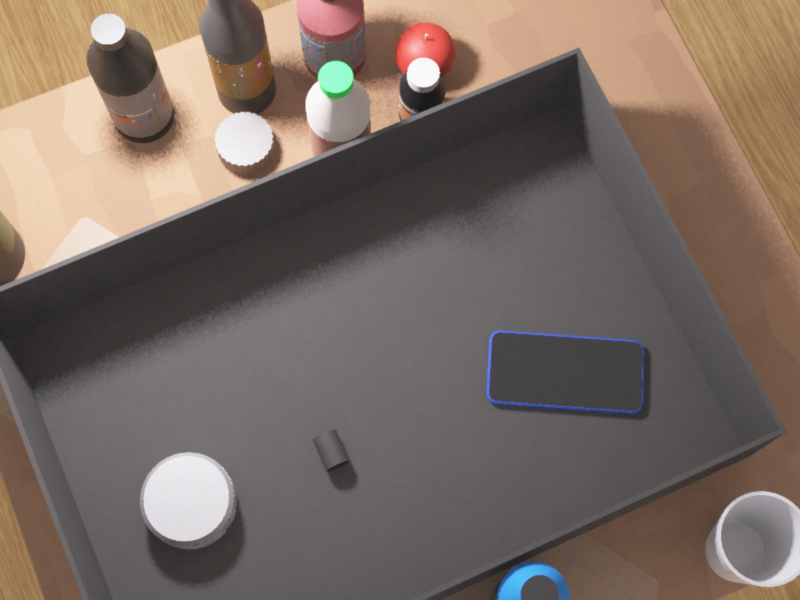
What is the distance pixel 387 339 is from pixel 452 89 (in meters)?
0.274

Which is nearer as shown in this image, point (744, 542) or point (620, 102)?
point (744, 542)

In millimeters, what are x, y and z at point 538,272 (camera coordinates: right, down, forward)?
(136, -27, 1317)

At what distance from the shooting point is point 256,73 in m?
1.287

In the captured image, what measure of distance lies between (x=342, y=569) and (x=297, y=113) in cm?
46.0

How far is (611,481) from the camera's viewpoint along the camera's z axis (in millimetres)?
1259

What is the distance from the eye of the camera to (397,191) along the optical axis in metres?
1.340

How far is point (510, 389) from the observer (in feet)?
4.183

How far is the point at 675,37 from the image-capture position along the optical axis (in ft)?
4.577

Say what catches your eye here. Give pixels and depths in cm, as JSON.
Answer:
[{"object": "cup", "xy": [756, 541], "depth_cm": 124.3}, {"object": "bottle", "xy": [129, 80], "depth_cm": 123.1}]

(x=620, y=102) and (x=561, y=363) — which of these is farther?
(x=620, y=102)

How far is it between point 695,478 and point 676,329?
0.160 metres

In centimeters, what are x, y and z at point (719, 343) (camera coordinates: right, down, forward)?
(28.8, 3.9, 121.1)

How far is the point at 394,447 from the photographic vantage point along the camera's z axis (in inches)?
49.87

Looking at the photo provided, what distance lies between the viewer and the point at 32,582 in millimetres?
2043

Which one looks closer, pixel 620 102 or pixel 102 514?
pixel 102 514

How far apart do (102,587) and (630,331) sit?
0.548m

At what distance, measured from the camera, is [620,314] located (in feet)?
4.283
